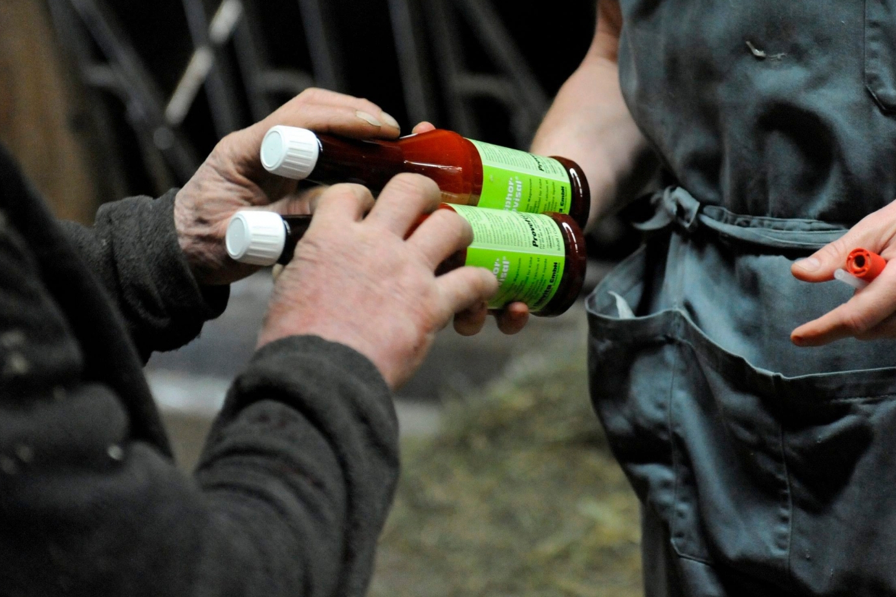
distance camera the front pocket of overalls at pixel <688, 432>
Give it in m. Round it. 1.10 meters
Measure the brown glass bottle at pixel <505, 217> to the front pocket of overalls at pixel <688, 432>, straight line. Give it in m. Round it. 0.18 meters
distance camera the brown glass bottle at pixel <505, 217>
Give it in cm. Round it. 103 centimeters
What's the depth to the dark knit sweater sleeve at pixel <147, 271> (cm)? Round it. 109 centimeters
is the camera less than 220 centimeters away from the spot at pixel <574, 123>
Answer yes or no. yes
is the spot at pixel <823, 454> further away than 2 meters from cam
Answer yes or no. no
